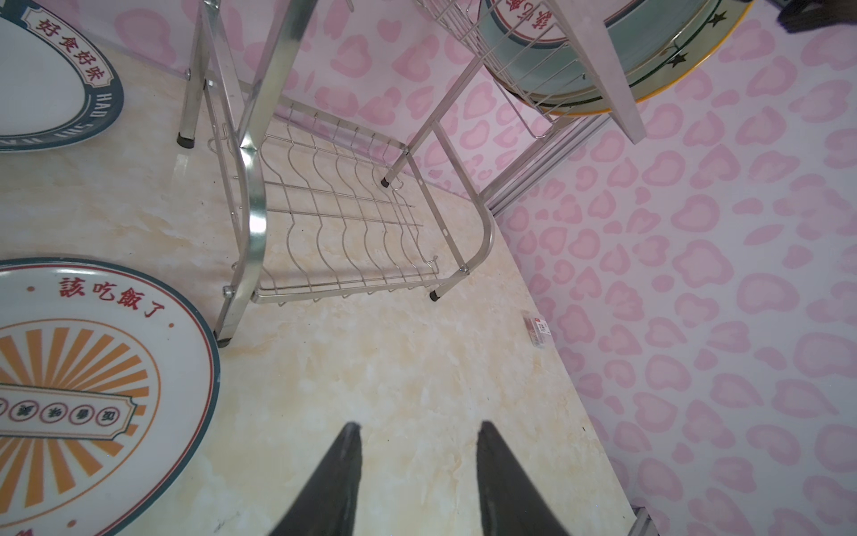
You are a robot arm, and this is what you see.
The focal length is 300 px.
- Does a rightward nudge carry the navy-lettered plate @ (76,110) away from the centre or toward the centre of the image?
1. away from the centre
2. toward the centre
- 2.
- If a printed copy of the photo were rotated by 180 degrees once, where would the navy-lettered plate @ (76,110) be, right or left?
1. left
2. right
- 2.
